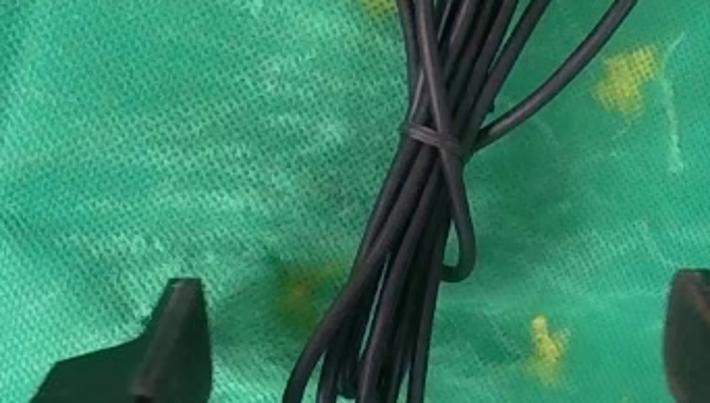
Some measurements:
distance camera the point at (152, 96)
16.2 cm
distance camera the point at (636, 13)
18.2 cm
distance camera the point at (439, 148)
15.6 cm
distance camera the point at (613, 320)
19.4 cm
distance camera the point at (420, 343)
17.1 cm
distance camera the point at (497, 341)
18.8 cm
